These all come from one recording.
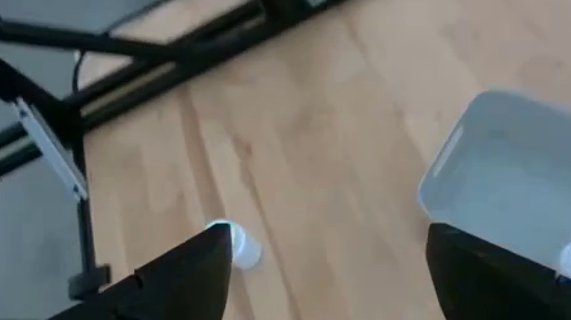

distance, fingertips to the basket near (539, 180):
38cm
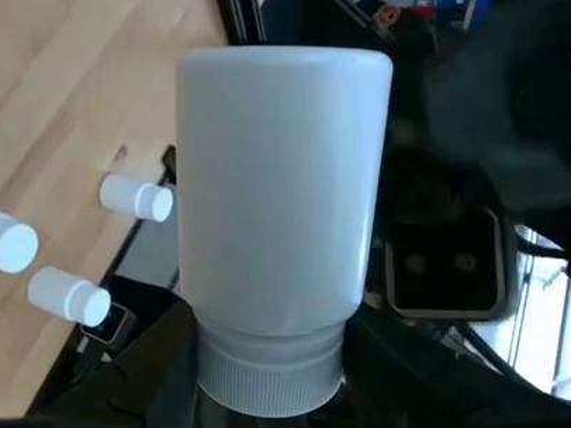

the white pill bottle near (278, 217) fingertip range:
4cm
